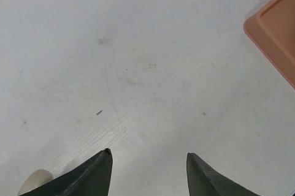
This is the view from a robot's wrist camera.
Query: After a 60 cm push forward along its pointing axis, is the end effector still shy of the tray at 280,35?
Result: no
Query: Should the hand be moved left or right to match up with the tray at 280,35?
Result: right
